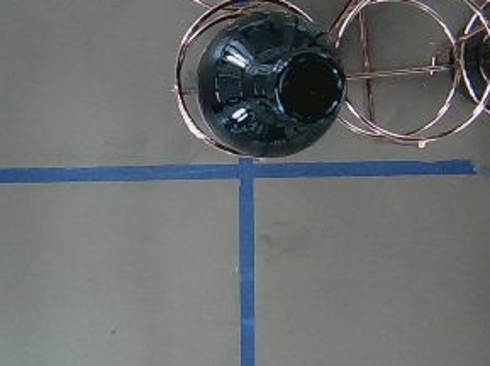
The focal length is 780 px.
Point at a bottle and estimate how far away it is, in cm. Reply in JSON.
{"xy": [270, 82], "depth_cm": 29.1}
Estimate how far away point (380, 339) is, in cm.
53.3
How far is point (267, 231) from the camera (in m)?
0.534
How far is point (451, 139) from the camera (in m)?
0.529
